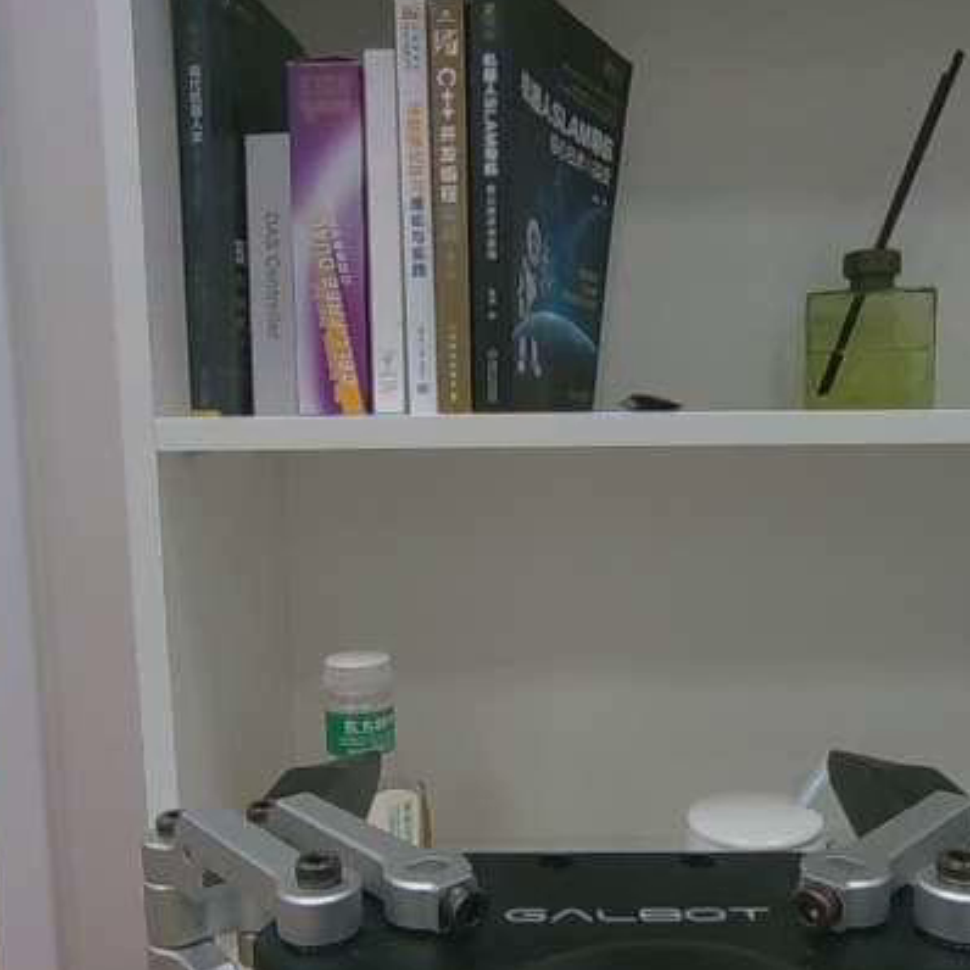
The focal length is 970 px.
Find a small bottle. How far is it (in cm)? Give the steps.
Location: (885, 371)
Endpoints: (807, 329), (934, 329)
Span in pixels = 934 - 807 = 127 px
Actual span ≈ 8.6 cm
Depth = focal length × actual span / span in pixels = 970 × 8.6 / 127 = 65.7 cm
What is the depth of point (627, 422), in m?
0.505
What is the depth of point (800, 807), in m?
0.519
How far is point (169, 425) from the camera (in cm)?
51.7
